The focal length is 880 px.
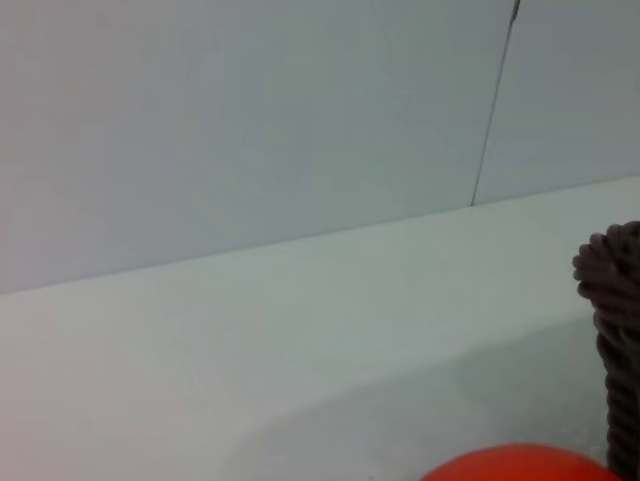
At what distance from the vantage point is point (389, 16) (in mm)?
498

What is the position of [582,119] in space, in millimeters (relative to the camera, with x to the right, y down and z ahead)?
(190, -88, 631)

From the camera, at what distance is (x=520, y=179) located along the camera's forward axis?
2.070 ft

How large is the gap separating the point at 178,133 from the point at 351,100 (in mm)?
108

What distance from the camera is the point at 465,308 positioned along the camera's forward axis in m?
0.50

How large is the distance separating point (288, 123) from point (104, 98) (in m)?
0.11

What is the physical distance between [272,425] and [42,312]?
0.14 metres

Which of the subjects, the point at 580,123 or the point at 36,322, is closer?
the point at 36,322

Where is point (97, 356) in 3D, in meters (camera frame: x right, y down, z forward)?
(-0.106, 0.055, 0.427)

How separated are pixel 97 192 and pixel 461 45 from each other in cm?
23.5

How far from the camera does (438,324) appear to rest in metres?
0.48

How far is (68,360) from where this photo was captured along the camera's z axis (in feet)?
1.39

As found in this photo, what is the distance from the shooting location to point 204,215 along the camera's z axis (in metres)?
0.50

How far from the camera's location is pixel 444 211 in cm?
60.7

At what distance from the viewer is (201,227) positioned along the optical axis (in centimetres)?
50.7

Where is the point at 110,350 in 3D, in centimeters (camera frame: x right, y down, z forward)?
(-10.1, 5.3, 43.3)

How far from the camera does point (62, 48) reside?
0.41 m

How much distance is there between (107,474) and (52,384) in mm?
66

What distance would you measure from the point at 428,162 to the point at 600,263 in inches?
10.45
